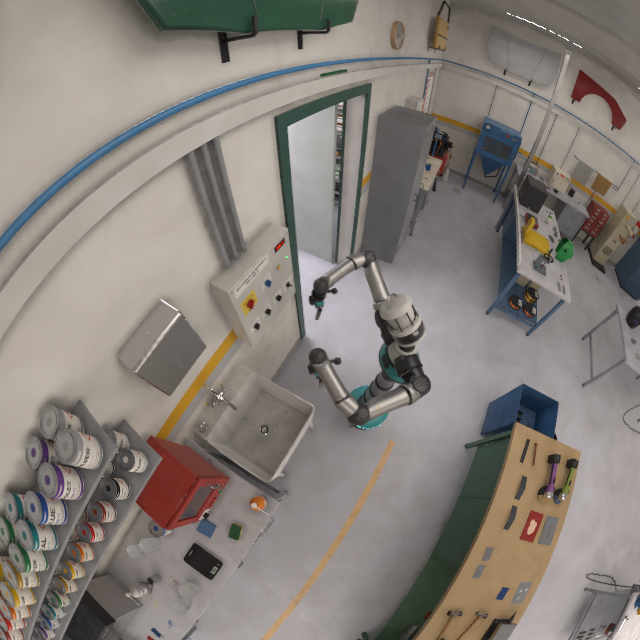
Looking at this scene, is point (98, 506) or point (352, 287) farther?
point (352, 287)

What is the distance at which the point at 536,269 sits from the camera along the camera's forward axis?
225.0cm

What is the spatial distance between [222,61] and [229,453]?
1993 millimetres

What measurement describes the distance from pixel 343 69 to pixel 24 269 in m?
1.84

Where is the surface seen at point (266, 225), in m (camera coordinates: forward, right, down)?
(1.372, -0.281, -0.496)

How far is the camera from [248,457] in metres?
1.73

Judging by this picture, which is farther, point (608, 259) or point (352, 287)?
point (608, 259)

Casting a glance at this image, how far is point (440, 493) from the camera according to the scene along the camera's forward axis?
6.549 feet

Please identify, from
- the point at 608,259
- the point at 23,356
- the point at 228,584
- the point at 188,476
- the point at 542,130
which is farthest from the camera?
the point at 608,259

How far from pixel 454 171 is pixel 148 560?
7209 millimetres

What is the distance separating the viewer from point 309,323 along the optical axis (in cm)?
293.0

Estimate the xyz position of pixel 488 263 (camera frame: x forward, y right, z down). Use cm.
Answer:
(343.9, 245.0, -82.2)

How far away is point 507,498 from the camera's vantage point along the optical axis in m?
1.25

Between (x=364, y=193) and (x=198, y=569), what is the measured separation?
11.234 ft

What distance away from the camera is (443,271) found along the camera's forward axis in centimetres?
333.0

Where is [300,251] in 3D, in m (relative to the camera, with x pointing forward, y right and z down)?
(3.488, -0.252, -0.886)

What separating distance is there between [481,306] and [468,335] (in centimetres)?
51.8

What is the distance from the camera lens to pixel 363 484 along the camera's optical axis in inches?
82.15

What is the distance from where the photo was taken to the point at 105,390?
0.81m

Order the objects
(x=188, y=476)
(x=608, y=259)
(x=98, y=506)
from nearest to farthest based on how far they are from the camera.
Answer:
(x=98, y=506)
(x=188, y=476)
(x=608, y=259)

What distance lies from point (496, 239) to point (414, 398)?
4.03 meters

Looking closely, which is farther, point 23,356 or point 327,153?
point 327,153

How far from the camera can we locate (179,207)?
83.7 cm
